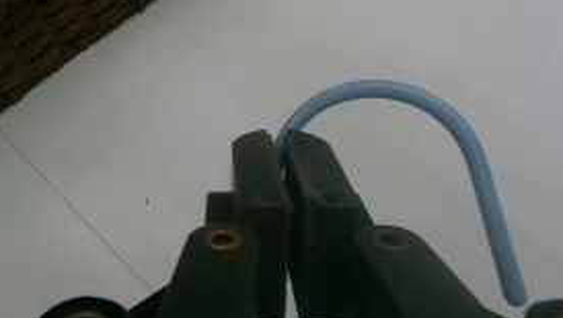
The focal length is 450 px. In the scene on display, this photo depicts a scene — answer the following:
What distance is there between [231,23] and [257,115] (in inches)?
2.90

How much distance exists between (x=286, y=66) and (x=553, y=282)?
0.160 meters

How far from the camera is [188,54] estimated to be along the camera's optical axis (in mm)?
264

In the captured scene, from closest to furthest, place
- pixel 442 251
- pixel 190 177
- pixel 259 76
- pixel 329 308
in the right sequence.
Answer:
1. pixel 329 308
2. pixel 442 251
3. pixel 190 177
4. pixel 259 76

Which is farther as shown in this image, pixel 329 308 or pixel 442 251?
pixel 442 251

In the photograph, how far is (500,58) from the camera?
250mm

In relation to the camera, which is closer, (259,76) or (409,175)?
(409,175)

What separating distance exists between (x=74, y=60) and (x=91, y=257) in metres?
0.132

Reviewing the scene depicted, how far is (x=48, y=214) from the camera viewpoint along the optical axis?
21.4cm

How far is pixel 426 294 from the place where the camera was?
0.193 ft

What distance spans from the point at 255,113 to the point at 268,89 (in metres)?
0.017

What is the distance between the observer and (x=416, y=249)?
2.70 inches

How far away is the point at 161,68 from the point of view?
259 millimetres

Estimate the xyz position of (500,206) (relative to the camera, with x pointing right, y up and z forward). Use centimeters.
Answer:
(9.5, -2.1, 20.7)

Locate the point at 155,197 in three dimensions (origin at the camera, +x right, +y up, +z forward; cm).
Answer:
(-6.3, -1.9, 21.6)

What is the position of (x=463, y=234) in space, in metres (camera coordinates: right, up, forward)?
(0.078, -0.033, 0.202)

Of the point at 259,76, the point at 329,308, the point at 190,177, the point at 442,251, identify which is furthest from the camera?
the point at 259,76

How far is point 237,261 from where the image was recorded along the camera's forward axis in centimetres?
6.3

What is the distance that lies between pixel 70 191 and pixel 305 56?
0.148 metres

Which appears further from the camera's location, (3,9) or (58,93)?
(58,93)

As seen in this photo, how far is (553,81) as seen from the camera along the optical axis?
0.241 meters

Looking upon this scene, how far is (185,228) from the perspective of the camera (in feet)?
0.680

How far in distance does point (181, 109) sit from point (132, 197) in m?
0.057
